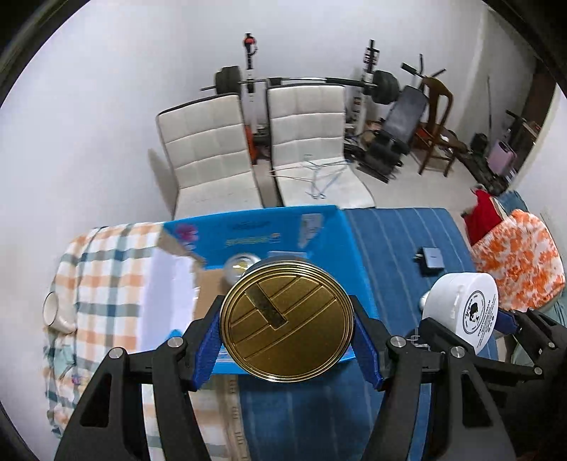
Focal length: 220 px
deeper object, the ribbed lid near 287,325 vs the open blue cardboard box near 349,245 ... open blue cardboard box
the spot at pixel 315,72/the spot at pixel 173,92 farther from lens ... spot at pixel 315,72
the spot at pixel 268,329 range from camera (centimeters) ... 8.7
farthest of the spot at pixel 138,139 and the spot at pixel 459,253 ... spot at pixel 138,139
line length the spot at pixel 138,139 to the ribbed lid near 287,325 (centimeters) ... 112.7
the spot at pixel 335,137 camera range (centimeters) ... 101.2
